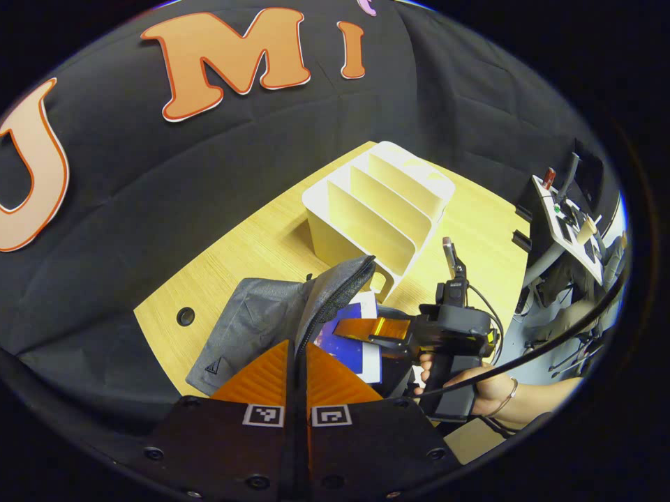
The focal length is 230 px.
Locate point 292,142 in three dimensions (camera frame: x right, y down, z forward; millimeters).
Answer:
(-102, -336, 533)

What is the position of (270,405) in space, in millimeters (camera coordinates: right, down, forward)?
(-22, 71, 67)

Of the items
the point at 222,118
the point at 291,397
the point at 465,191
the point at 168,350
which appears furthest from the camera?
the point at 465,191

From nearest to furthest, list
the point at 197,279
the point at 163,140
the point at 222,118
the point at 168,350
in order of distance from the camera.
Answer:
the point at 163,140, the point at 222,118, the point at 168,350, the point at 197,279

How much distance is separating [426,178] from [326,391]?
0.610 meters

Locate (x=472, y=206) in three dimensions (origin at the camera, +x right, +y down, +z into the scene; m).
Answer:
(0.488, -0.174, 0.657)

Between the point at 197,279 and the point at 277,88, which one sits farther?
the point at 197,279

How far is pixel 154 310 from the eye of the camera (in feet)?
1.395

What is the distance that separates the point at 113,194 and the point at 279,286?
1.307ft

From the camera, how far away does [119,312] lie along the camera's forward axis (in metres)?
0.357

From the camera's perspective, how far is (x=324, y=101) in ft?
1.653

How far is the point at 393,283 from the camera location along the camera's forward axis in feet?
1.220

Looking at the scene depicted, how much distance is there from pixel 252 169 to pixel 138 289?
461 mm

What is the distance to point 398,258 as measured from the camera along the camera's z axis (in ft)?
1.514

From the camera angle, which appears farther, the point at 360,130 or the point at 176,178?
the point at 360,130

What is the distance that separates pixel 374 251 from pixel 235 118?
0.439 metres

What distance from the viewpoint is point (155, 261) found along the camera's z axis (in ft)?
1.308

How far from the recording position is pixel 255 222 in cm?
60.8

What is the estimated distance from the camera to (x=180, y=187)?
13.63 inches

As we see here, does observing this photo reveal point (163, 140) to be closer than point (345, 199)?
Yes

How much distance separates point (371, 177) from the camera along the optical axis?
0.470 metres

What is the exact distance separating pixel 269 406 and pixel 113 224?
1.444 feet

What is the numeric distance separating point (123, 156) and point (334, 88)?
581mm
